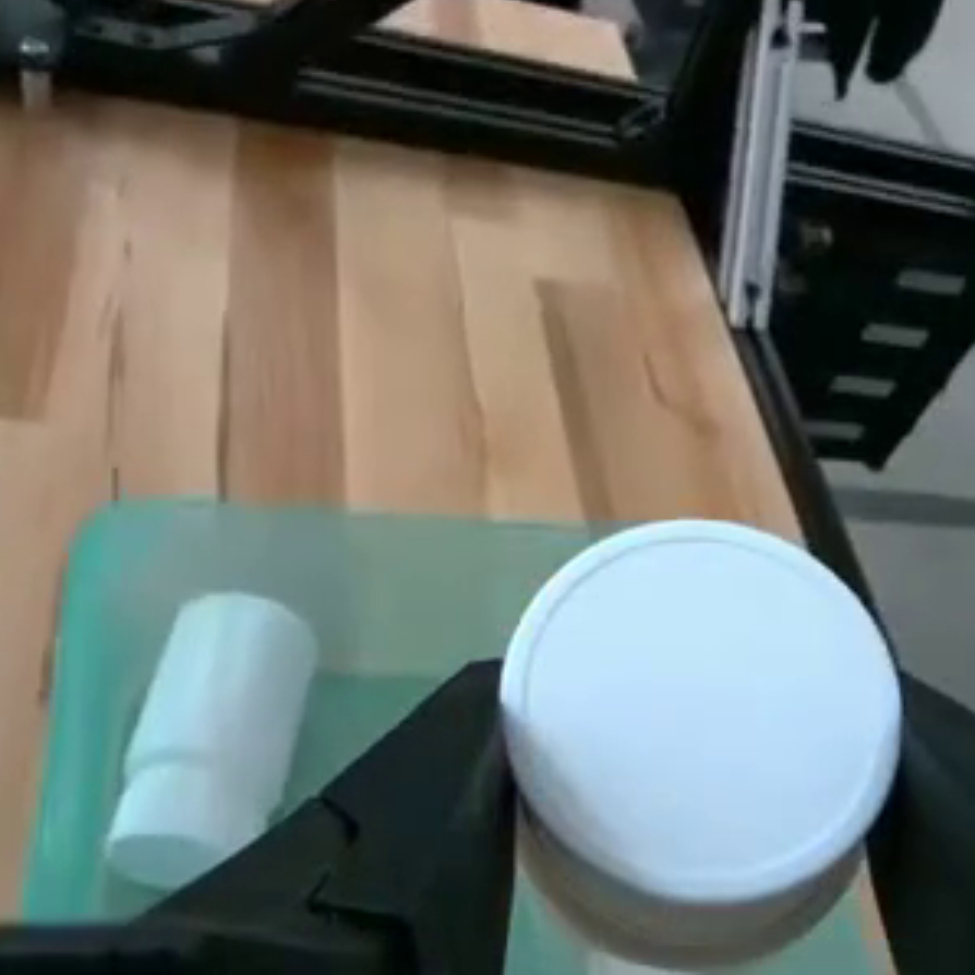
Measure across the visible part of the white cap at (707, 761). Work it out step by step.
Physical size ~ 4.0 cm
Edge pixels: (681, 523), (730, 965)
Apparent size = sqrt((730 - 681)**2 + (965 - 523)**2) = 445 px
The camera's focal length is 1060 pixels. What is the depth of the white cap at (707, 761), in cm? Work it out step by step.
Distance from the camera = focal length * physical size / apparent size = 1060 * 4.0 / 445 = 9.5 cm
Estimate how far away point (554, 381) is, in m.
0.453
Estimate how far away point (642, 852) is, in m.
0.086
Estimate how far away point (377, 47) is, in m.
0.539
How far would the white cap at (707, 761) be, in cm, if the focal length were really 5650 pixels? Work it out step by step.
Distance from the camera = focal length * physical size / apparent size = 5650 * 4.0 / 445 = 50.8 cm
